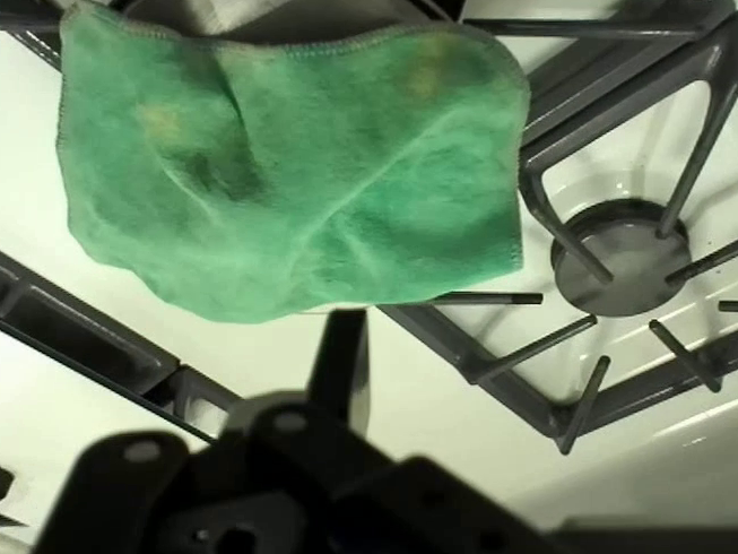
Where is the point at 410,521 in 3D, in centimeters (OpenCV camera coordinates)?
(0.5, 2.6, 8.9)

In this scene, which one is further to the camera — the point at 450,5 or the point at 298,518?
the point at 450,5

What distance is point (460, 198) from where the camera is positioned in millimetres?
314

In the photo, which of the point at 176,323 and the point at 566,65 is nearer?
the point at 566,65

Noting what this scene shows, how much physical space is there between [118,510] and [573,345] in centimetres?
47.7

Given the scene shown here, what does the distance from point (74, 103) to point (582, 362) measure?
376 millimetres

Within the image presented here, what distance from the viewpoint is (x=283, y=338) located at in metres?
0.555

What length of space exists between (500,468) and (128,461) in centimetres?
56.8

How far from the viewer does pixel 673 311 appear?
1.682 feet

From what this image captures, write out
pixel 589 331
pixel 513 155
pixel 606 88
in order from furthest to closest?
pixel 589 331, pixel 606 88, pixel 513 155

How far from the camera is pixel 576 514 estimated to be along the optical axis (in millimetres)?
662

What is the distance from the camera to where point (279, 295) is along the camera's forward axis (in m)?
0.331

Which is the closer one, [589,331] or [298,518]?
[298,518]

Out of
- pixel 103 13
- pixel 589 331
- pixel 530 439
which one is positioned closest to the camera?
pixel 103 13

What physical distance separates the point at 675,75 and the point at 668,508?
1.203ft

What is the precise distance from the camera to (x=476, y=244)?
0.318 m

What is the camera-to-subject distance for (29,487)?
0.634 metres

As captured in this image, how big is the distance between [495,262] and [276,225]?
8.6cm

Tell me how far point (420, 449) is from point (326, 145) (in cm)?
40.4

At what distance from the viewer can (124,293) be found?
53.1 centimetres

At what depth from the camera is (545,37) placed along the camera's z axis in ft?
1.269

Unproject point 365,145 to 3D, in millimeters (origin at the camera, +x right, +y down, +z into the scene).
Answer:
(-1, -45, 282)

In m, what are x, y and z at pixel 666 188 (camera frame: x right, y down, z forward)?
(0.170, -0.051, 0.459)
